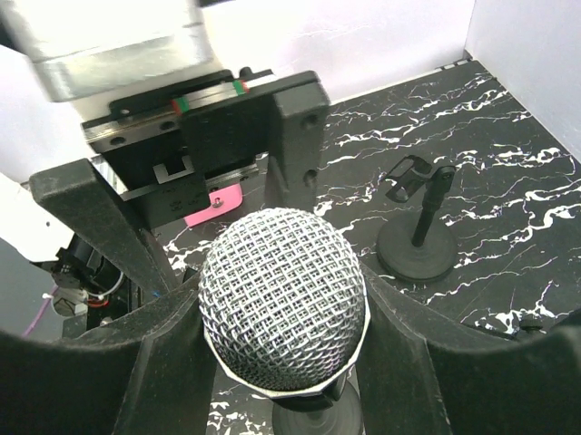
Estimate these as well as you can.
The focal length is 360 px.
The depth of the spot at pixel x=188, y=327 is 9 centimetres.
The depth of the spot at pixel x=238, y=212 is 62 centimetres.
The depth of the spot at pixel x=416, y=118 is 67 centimetres.
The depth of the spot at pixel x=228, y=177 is 21 centimetres.
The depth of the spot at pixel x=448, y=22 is 71 centimetres.
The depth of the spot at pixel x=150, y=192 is 17 centimetres.
